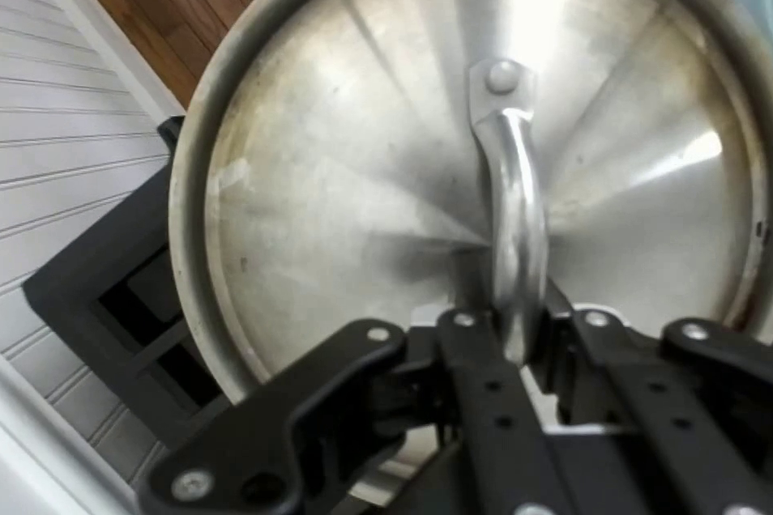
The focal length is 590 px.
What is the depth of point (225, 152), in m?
0.190
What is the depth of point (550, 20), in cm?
16.9
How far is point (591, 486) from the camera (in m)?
0.084
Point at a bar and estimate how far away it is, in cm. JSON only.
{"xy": [514, 296], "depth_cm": 14.0}
